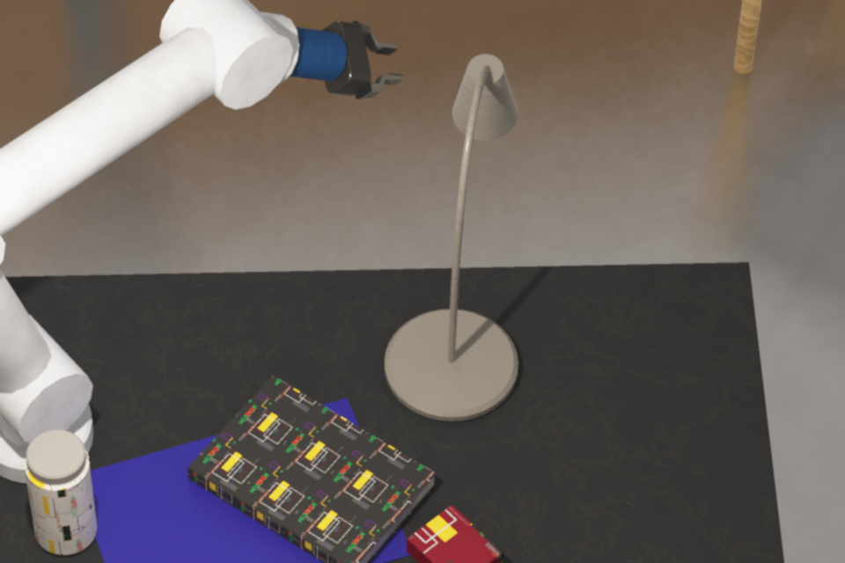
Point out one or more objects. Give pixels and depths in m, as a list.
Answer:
- book [312,476]: 3.684 m

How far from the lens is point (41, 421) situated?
11.884 feet

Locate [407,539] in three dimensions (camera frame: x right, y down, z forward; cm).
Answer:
(-1.7, 28.3, 363.2)

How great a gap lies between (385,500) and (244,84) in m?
0.490

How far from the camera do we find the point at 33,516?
3.614 m

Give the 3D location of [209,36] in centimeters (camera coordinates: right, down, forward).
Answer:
(-22.7, -26.2, 354.1)

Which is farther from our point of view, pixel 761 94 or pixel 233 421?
pixel 761 94

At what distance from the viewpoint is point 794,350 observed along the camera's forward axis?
4.658 metres

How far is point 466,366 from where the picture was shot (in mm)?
3786

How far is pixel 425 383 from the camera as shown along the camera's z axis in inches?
148.47

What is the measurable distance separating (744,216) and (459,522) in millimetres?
1287

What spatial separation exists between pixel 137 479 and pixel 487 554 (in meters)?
0.406

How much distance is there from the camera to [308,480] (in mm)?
3680

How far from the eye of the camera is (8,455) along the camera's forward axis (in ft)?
12.087

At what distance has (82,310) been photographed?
3.851 metres

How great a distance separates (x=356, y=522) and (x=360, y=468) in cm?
7.1
